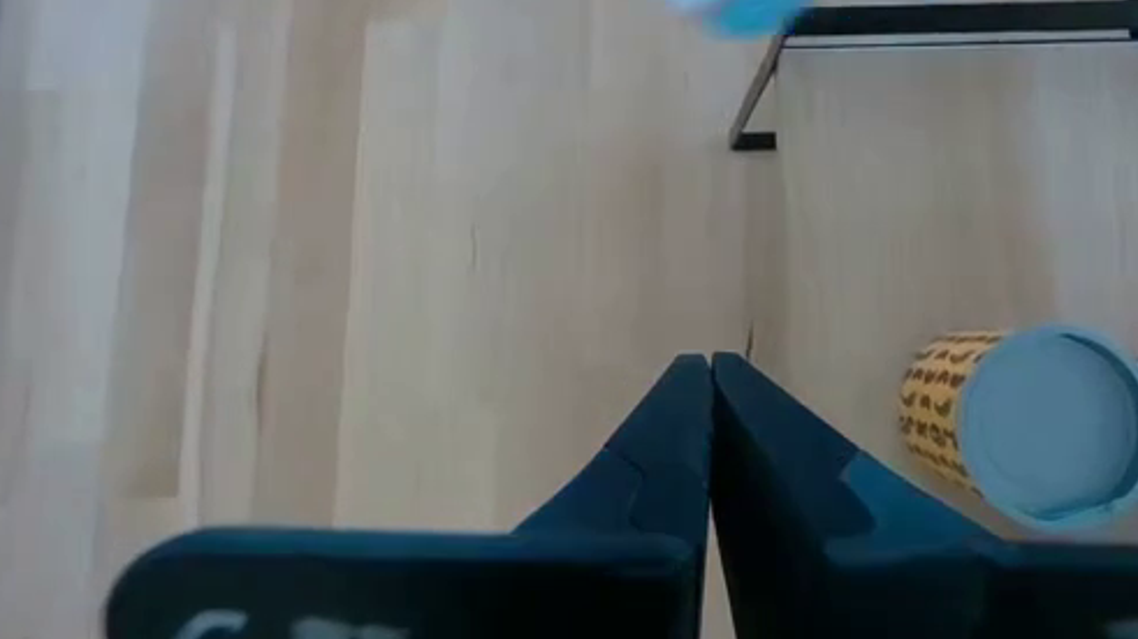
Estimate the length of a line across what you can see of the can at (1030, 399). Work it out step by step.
Physical size ≈ 6.1 cm
Edges: (1030, 329), (1030, 526)
Apparent size = 526 - 329 = 197 px
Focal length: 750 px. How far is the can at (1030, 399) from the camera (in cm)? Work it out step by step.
Depth = focal length · physical size / apparent size = 750 · 6.1 / 197 = 23.2 cm
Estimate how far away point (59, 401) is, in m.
0.443
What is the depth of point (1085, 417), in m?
0.239
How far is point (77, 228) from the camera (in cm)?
45.4
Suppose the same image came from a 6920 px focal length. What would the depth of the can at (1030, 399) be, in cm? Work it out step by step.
Depth = focal length · physical size / apparent size = 6920 · 6.1 / 197 = 214.3 cm
